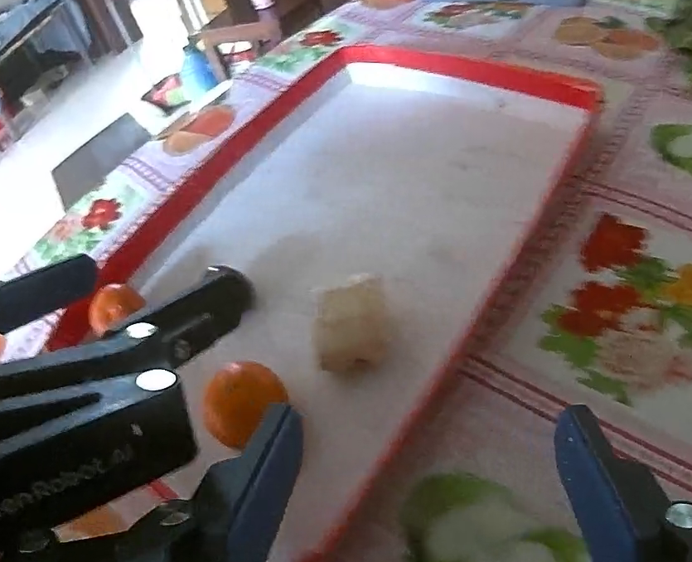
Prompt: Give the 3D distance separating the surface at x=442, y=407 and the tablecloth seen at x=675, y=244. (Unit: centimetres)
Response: About 13.8 centimetres, straight-line.

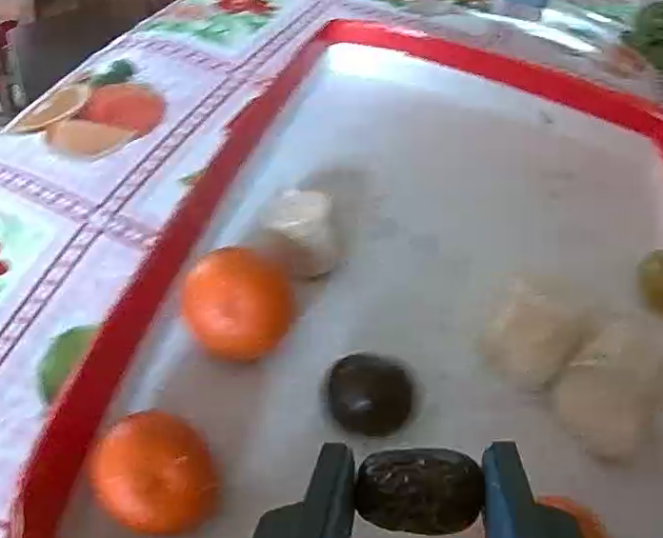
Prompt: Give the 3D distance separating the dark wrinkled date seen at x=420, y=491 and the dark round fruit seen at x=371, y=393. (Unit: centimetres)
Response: About 5.3 centimetres, straight-line.

